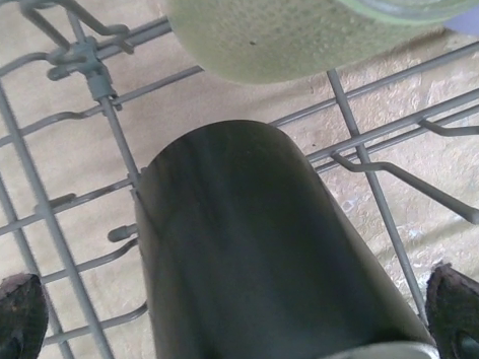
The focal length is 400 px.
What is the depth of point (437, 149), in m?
0.225
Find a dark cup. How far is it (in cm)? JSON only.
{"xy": [274, 304], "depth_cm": 9.8}
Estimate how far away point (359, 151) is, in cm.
19.3
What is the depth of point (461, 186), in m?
0.225
